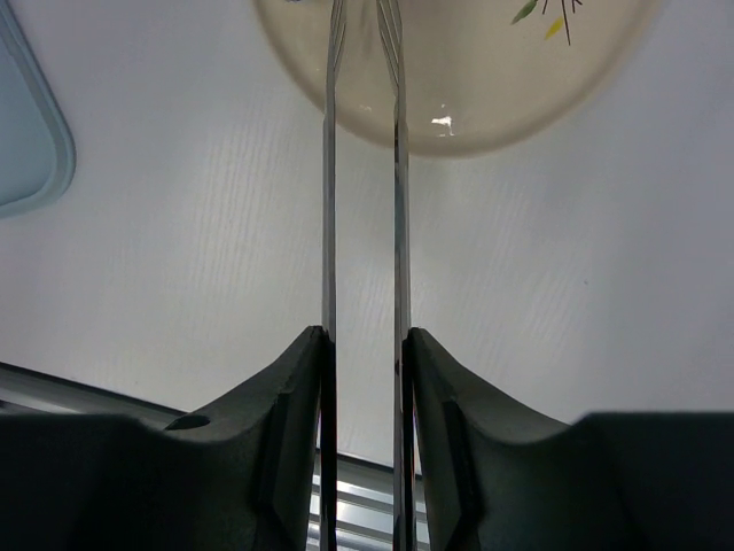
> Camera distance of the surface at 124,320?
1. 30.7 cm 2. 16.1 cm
1. 30.7 cm
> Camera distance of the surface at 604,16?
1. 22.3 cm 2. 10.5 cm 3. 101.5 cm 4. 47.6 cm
1. 22.3 cm
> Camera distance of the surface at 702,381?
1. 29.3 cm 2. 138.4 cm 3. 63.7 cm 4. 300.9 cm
1. 29.3 cm
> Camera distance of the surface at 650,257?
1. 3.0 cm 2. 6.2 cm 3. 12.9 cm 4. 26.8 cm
4. 26.8 cm
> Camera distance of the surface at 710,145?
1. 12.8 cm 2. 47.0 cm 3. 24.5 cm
3. 24.5 cm
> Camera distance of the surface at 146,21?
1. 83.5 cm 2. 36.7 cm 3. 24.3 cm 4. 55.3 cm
3. 24.3 cm
